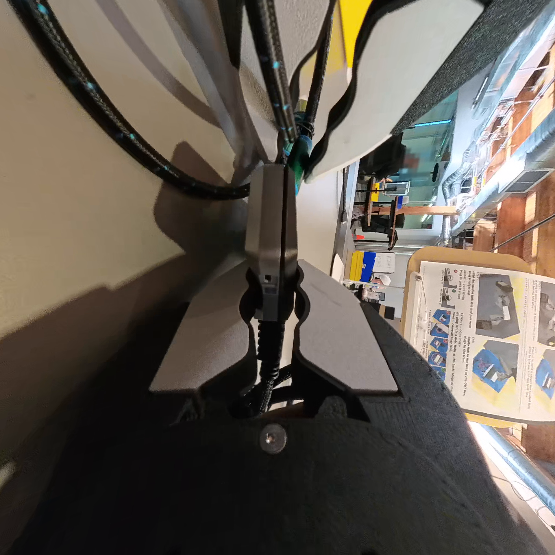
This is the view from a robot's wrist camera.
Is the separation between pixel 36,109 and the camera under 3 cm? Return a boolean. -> False
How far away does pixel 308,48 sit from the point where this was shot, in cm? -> ~8.0 cm
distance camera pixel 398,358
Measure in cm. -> ~7.2 cm
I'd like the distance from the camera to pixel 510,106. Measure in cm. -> ~472.4 cm
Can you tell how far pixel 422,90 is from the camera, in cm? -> ~8.5 cm
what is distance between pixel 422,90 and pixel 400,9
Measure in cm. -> ~2.6 cm
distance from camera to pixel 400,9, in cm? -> ~6.8 cm
